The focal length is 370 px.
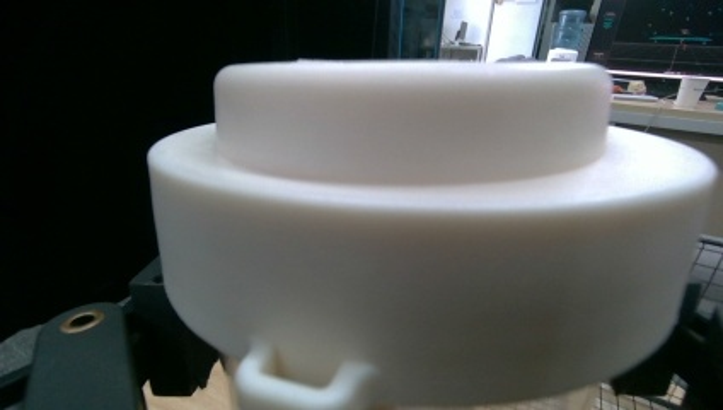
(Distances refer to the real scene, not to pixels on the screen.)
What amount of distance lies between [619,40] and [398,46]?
95.0cm

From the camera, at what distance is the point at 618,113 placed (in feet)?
4.21

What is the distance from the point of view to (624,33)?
1521mm

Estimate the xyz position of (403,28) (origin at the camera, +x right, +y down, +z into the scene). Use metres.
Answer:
(0.167, -0.693, 1.453)

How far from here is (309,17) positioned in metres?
1.35

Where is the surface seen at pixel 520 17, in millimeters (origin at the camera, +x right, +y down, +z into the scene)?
(1882, -2192, 4327)

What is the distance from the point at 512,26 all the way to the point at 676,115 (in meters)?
3.76

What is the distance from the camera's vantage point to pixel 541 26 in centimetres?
426.5

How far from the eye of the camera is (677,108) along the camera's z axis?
1239 mm

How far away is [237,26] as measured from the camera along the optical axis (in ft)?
4.04

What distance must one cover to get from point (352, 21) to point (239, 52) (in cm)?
40.3

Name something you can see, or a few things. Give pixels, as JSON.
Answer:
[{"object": "white lid", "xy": [435, 222]}]

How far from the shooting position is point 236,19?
4.008 ft

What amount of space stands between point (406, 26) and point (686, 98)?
1.03 metres

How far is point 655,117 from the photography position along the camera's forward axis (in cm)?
123.1
